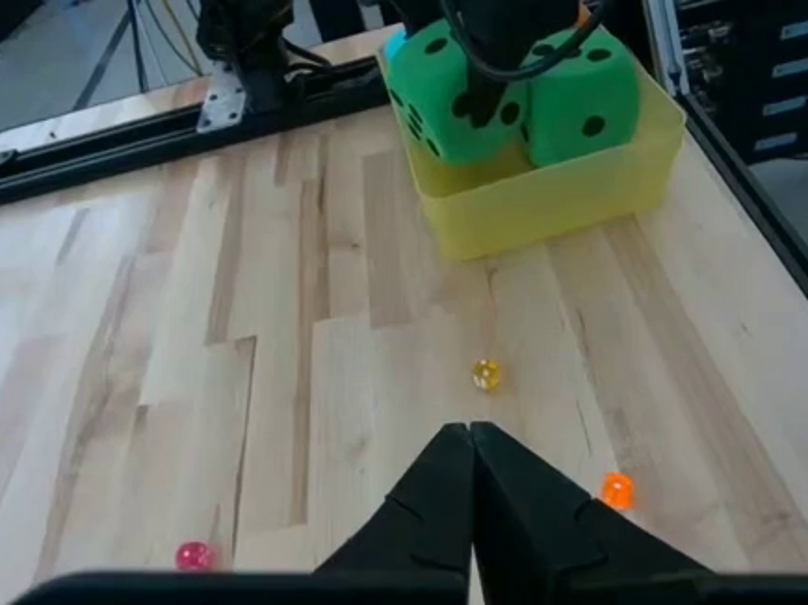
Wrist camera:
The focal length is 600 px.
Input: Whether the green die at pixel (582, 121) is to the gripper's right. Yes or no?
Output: yes
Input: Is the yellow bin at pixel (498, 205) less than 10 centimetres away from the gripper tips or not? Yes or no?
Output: no
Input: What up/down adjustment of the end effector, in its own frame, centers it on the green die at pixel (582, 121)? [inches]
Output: up by 2.2 inches
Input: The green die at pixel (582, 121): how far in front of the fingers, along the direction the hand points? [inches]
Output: approx. 13.6 inches
